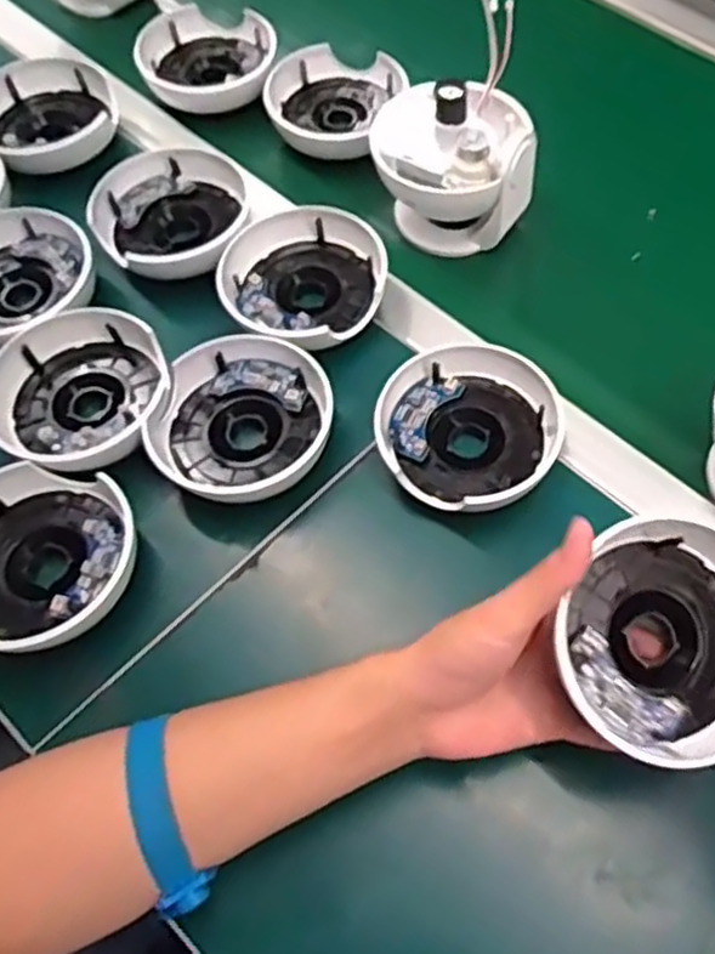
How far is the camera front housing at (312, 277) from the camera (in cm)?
59.3
